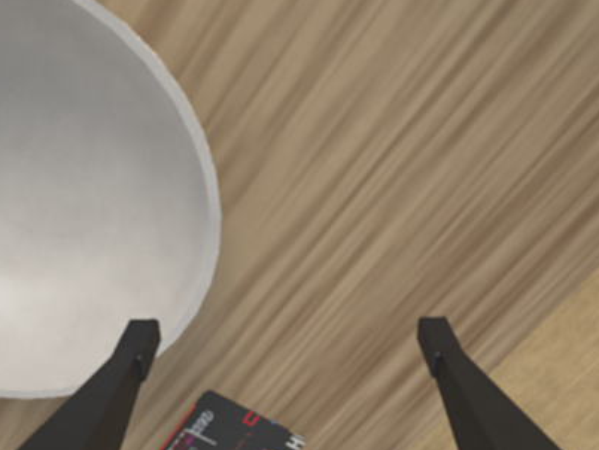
how much further back is the spot at pixel <379, 359> compared to the bowl at <9, 172>
3.6 centimetres farther.
Which is more close to camera, the spot at pixel <270, 315> or the spot at pixel <122, 124>?
Looks like the spot at pixel <122, 124>.
Estimate the extra distance from the camera to the spot at pixel <243, 413> compared with the spot at pixel <422, 2>.
5.4 centimetres more distance.
What distance is the spot at pixel <374, 115> from the camera at?
About 19.0 centimetres.
I'd like the distance from the camera to the spot at pixel <504, 103>.
I'd say 18.9 centimetres.
how far the spot at pixel <243, 413> from the bowl at <9, 172>
It comes to 13.4 centimetres.
Not the pixel distance, the real one: how far is the spot at pixel <374, 115> from the spot at pixel <270, 315>?
Around 8.9 centimetres, point to point.
